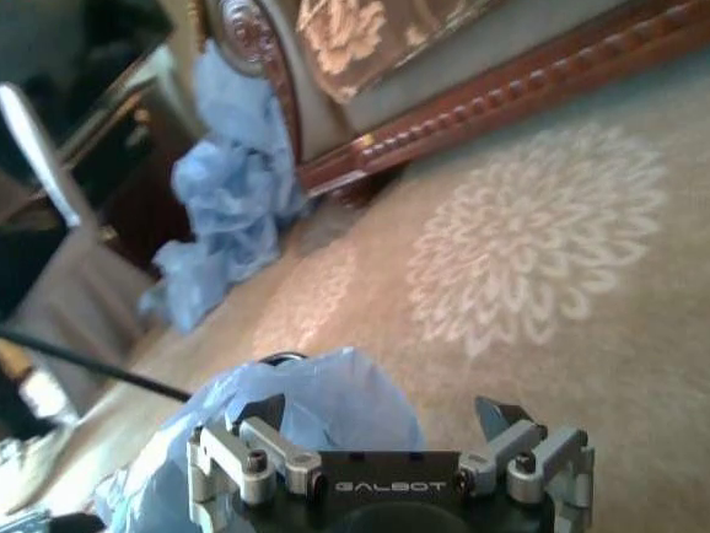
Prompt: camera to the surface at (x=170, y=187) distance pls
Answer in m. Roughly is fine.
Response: about 2.15 m

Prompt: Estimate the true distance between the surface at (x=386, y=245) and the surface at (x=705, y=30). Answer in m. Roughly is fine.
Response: about 0.62 m

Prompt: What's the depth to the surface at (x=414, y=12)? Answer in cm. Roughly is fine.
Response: about 69 cm

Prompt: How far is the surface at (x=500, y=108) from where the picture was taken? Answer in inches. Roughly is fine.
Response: about 31 in

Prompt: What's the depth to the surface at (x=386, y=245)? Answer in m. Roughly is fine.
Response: about 0.96 m

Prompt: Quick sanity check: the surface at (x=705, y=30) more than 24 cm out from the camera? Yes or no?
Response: yes

